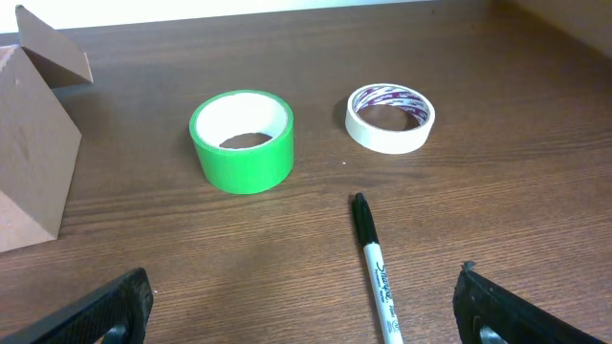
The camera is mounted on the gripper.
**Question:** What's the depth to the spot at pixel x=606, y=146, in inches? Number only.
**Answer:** 12.7

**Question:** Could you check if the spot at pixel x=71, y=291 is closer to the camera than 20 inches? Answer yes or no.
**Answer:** Yes

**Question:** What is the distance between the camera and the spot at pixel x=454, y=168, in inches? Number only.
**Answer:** 11.8

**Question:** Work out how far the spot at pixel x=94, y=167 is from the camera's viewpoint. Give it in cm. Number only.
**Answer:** 29.8

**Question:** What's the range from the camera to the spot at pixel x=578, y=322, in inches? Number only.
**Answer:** 8.1

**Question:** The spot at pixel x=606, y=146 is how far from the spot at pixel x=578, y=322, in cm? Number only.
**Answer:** 21.9

